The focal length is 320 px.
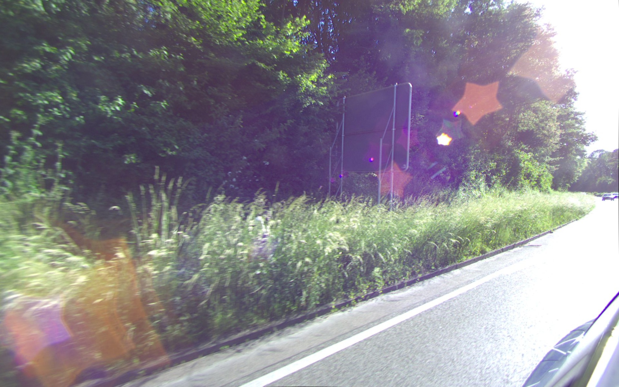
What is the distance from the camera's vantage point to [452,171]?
1711cm

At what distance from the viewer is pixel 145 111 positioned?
617 cm

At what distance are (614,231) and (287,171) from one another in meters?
13.1

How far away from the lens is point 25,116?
500 cm

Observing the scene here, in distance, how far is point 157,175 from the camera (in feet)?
22.3

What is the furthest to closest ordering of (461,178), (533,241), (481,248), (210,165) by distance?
(461,178) → (533,241) → (481,248) → (210,165)

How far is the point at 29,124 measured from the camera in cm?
519

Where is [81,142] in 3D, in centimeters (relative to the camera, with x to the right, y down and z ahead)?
(-375, -76, 537)

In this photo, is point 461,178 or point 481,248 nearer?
point 481,248

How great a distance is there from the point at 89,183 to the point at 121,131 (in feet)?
3.47

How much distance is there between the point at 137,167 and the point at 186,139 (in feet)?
3.55

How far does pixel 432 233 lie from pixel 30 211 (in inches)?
267

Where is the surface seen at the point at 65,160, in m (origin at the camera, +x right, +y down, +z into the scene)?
(-4.35, -0.52, 5.81)

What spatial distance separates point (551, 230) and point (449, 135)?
6.92 m

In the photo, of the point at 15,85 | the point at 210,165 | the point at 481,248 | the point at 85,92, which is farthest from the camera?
the point at 481,248

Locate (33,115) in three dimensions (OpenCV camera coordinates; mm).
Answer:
(-4291, -1121, 5043)

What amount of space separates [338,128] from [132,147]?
5530 millimetres

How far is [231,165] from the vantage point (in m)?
7.62

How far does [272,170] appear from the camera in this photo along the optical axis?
9477mm

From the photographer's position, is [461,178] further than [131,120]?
Yes

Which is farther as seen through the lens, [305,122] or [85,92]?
[305,122]

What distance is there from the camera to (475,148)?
20.0m

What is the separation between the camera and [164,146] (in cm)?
609
